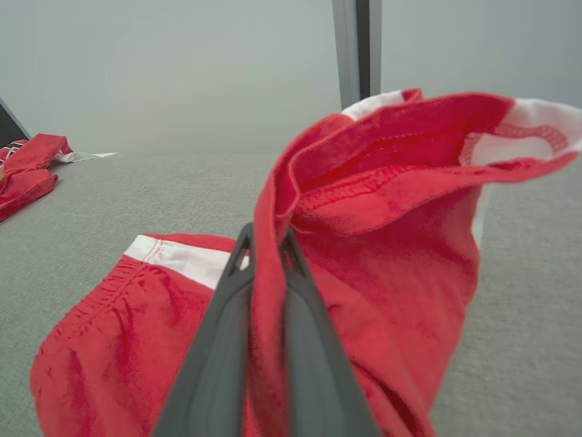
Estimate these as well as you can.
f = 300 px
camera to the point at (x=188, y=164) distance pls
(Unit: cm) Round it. 38
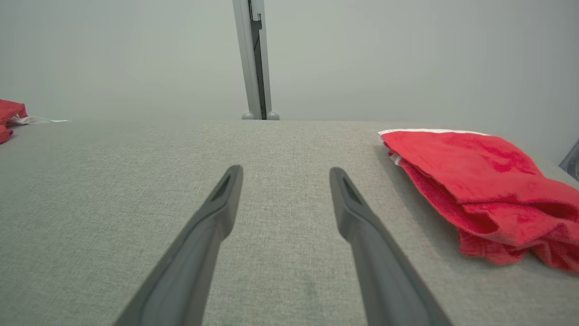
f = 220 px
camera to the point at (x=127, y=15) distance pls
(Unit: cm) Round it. 54
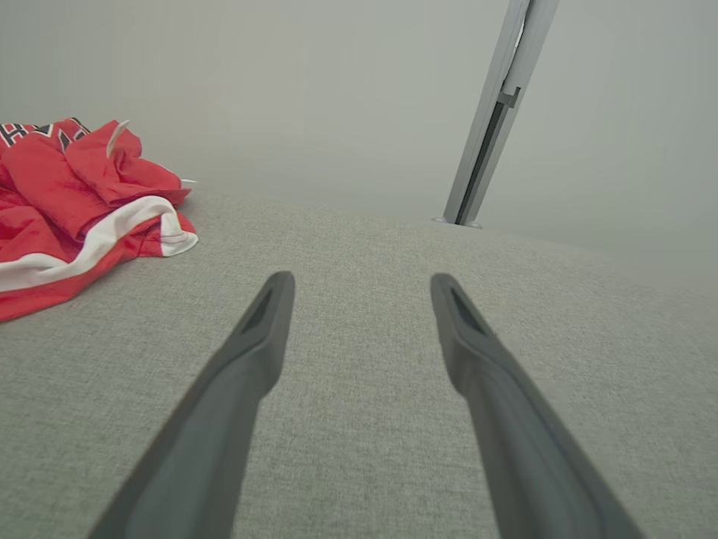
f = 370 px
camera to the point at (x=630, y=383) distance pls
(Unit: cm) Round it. 24
